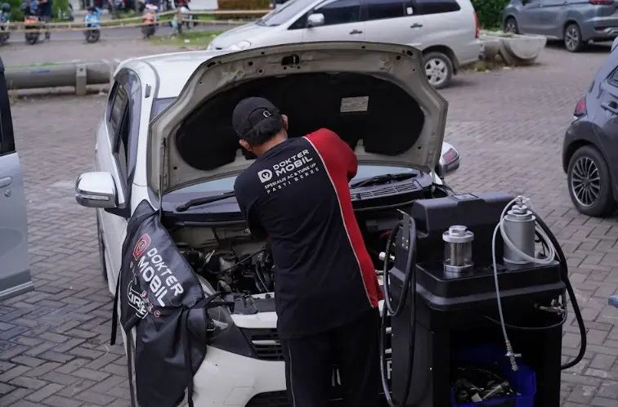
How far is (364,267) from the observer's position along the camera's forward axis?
11.4 ft

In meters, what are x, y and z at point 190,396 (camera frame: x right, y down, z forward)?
(-0.52, 0.85, 3.59)

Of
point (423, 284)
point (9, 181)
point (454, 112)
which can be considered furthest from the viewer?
point (454, 112)

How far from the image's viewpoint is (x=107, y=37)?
89.0 ft

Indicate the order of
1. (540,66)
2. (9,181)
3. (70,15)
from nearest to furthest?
(9,181) → (540,66) → (70,15)

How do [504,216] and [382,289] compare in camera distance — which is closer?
[504,216]

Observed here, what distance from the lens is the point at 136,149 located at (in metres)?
4.93

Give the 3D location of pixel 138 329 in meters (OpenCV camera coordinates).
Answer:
(-0.80, 0.59, 3.85)

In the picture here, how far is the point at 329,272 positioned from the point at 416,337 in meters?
0.47

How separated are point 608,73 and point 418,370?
5.30 metres

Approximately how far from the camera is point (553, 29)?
20.2 m

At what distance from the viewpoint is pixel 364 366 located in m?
3.53

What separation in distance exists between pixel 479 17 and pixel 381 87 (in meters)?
21.5

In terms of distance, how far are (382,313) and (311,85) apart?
4.98 ft

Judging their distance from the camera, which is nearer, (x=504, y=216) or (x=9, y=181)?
(x=504, y=216)

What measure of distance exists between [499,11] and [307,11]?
1191 cm

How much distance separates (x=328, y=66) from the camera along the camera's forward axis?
4340mm

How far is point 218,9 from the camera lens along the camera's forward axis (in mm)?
31859

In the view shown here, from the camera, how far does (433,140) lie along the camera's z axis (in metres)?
4.87

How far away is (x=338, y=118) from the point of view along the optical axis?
463 cm

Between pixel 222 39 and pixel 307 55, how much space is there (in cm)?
1119

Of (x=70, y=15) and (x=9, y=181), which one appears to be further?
(x=70, y=15)

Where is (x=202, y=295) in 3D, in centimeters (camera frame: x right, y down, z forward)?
(-49, 42, 376)
